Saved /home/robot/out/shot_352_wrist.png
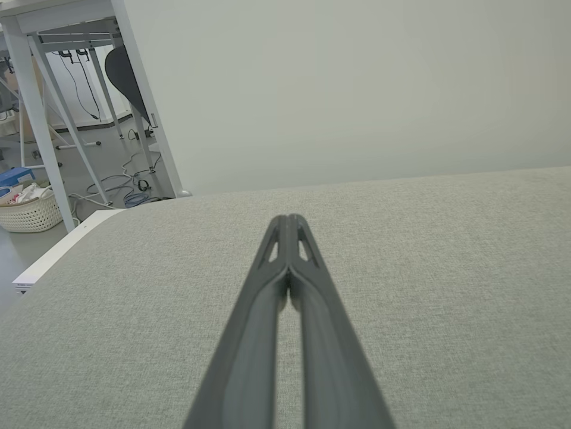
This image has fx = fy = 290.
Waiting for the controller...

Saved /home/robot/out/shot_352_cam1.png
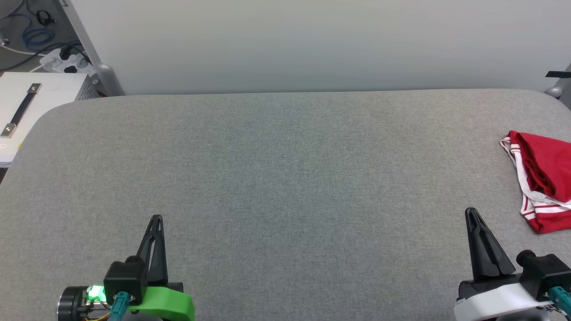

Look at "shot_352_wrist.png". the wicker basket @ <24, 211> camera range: 1161 mm
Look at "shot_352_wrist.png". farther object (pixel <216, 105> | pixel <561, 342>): pixel <216, 105>
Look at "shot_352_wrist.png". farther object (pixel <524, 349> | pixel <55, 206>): pixel <55, 206>
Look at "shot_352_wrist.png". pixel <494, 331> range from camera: 227 mm
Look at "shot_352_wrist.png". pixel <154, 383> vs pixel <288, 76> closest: pixel <154, 383>
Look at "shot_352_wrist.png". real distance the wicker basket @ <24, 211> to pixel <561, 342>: 1618 mm
